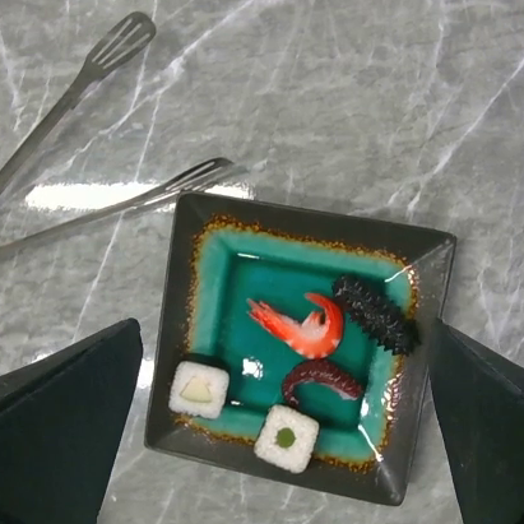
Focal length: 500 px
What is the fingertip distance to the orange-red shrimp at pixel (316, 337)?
The orange-red shrimp at pixel (316, 337) is located 229 mm from the end effector's fingertips.
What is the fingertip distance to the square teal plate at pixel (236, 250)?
The square teal plate at pixel (236, 250) is located 244 mm from the end effector's fingertips.
